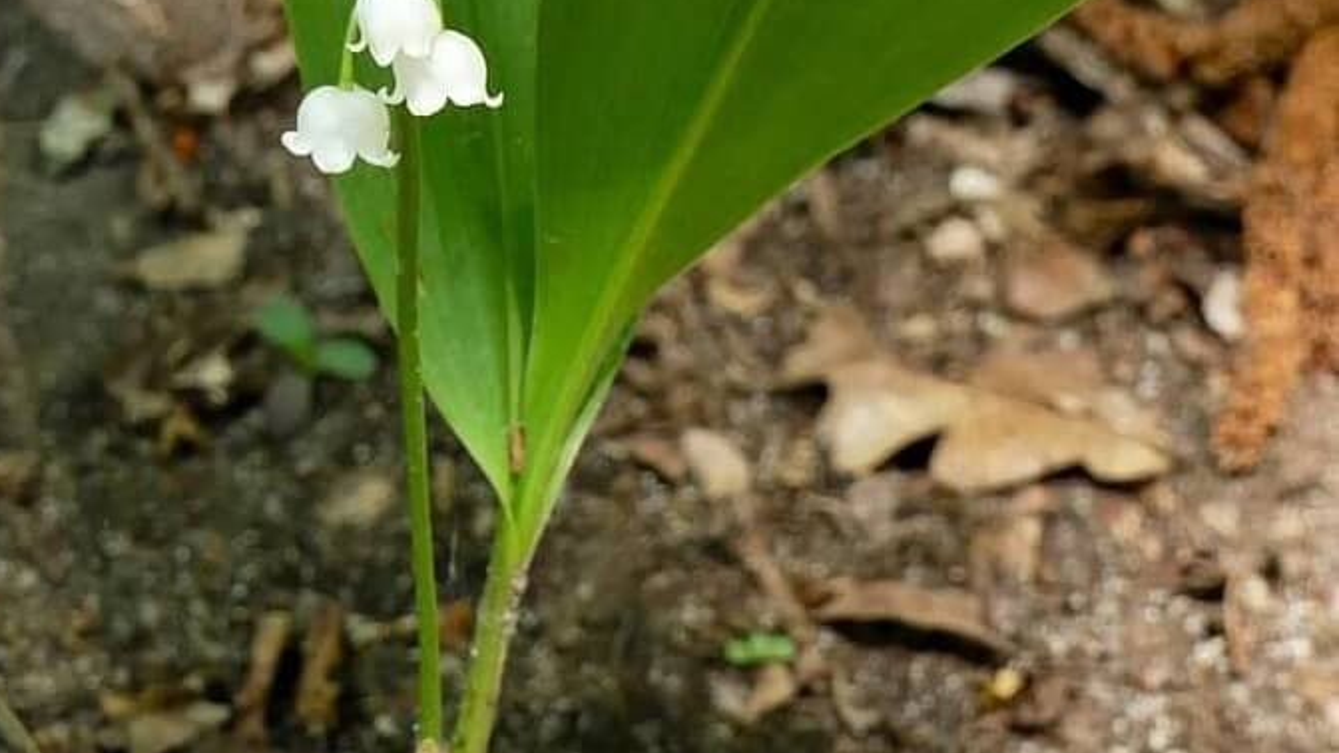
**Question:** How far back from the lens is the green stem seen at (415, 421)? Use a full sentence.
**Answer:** From the lens, the green stem seen at (415, 421) is about 36.9cm away.

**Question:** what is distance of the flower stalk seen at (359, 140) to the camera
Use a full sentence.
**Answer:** The estimated depth of the flower stalk seen at (359, 140) from the camera is 34.4cm.

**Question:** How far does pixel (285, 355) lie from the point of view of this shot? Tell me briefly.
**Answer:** From the lens, pixel (285, 355) is about 51.2cm away.

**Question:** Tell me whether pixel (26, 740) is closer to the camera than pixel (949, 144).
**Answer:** yes

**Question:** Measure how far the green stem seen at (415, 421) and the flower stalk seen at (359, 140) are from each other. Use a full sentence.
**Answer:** distance from the green stem seen at (415, 421) to the flower stalk seen at (359, 140) is roughly 3.8cm

